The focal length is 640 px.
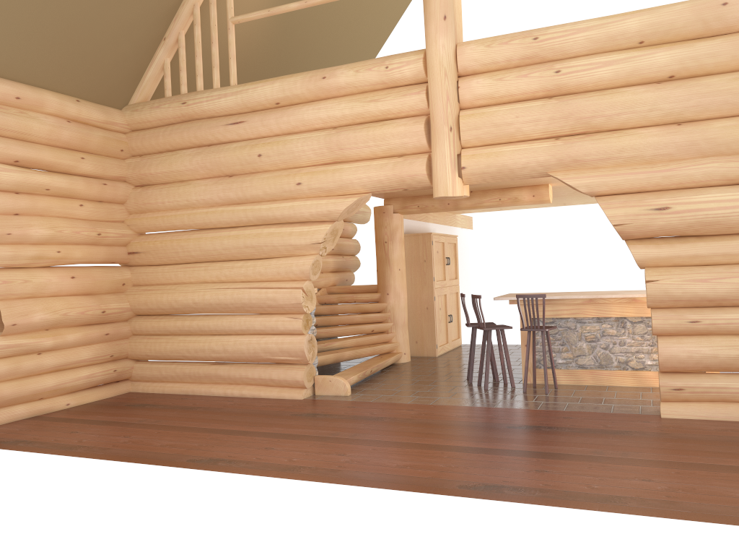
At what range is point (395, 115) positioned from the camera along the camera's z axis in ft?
27.3

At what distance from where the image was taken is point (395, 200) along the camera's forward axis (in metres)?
11.7

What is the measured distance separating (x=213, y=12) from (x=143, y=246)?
3665mm

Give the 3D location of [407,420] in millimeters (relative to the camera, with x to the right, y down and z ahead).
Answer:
(434, 1632, 7328)

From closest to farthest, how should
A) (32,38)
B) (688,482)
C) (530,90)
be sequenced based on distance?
1. (688,482)
2. (530,90)
3. (32,38)

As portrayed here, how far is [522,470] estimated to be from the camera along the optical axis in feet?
17.6

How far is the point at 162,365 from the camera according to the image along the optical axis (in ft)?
32.4

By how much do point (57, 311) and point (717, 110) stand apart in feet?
27.8

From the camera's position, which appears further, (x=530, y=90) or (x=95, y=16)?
(x=95, y=16)

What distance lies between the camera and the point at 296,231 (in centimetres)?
890

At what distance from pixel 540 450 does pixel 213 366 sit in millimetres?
5268

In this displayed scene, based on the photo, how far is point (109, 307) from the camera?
9.55 metres

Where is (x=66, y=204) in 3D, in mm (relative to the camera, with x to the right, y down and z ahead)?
(-4250, -1018, 8985)

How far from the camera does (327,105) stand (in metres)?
8.63

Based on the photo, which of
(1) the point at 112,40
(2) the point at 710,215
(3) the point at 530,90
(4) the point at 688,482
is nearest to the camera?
(4) the point at 688,482

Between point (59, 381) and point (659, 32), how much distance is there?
8666mm

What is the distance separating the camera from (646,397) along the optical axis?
7.95m

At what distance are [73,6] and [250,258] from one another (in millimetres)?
3986

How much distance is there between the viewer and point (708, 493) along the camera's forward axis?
4679mm

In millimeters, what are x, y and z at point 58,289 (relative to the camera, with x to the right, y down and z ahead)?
(-4312, 165, 8882)

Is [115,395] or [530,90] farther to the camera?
[115,395]

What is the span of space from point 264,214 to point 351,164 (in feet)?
4.85
